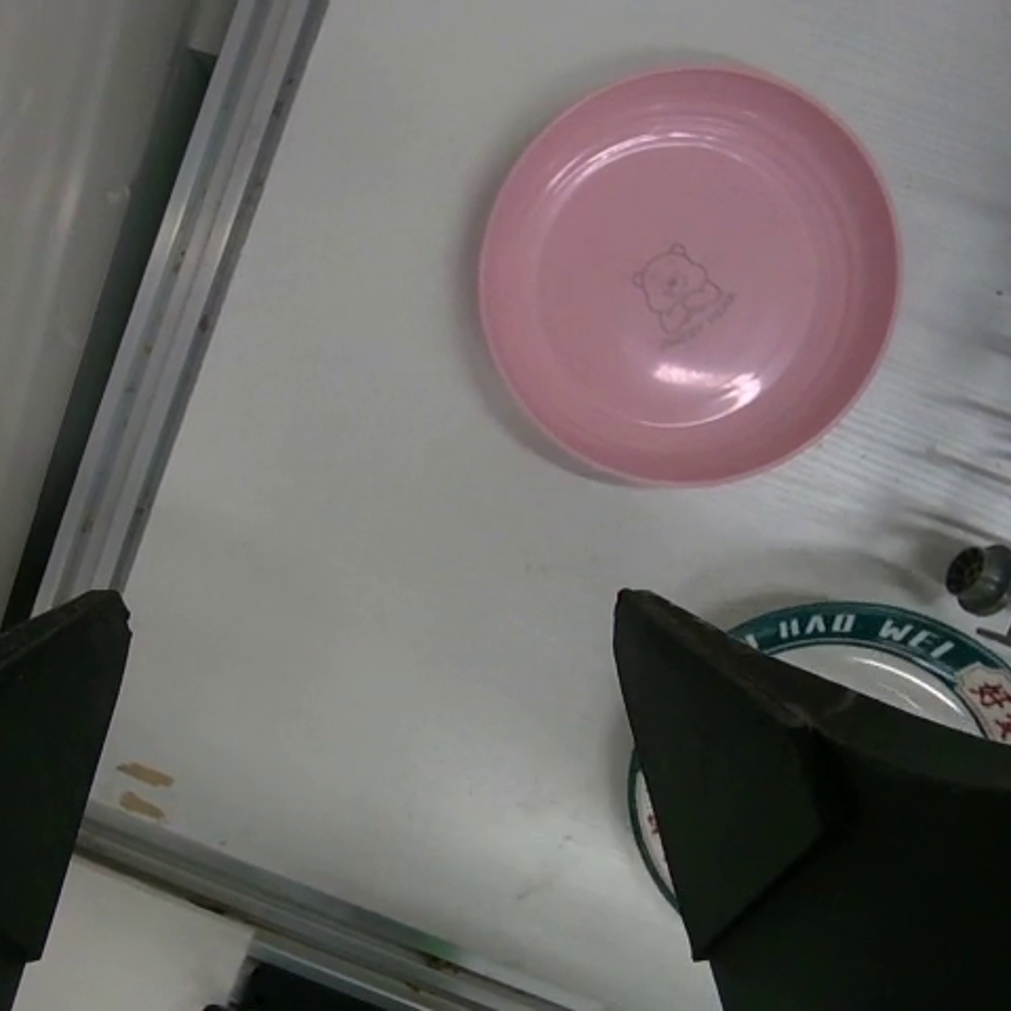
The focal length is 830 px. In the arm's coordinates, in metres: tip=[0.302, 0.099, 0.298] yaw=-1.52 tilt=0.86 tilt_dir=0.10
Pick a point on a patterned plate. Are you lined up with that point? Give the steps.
Patterned plate: pixel (891, 653)
Spot straight below the gripper: (421, 530)
Offset right in the image ≈ 0.242 m
Offset up in the image ≈ -0.065 m
Image right, in the arm's axes = (cos(yaw), sin(yaw)) = (cos(-1.52), sin(-1.52)) = (0.051, -0.999)
Image up, in the arm's axes = (-sin(yaw), cos(yaw)) = (0.999, 0.051)
Move = offset right · image right + offset up · image up = 0.242 · (0.051, -0.999) + (-0.065) · (0.999, 0.051) = (-0.053, -0.245) m
New position = tip + move = (0.302, 0.099) + (-0.053, -0.245) = (0.249, -0.146) m
Length of the move = √((-0.053)² + (-0.245)²) = 0.251 m
Lined up (within 0.02 m)? 0.251 ≥ 0.02, so no
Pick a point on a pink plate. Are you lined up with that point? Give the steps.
Pink plate: pixel (691, 268)
Spot straight below the gripper: (421, 530)
Offset right in the image ≈ 0.138 m
Offset up in the image ≈ 0.131 m
Image right, in the arm's axes = (cos(yaw), sin(yaw)) = (cos(-1.52), sin(-1.52)) = (0.051, -0.999)
Image up, in the arm's axes = (-sin(yaw), cos(yaw)) = (0.999, 0.051)
Move = offset right · image right + offset up · image up = 0.138 · (0.051, -0.999) + 0.131 · (0.999, 0.051) = (0.138, -0.131) m
New position = tip + move = (0.302, 0.099) + (0.138, -0.131) = (0.440, -0.032) m
Length of the move = √(0.138² + (-0.131)²) = 0.190 m
Lined up (within 0.02 m)? 0.190 ≥ 0.02, so no
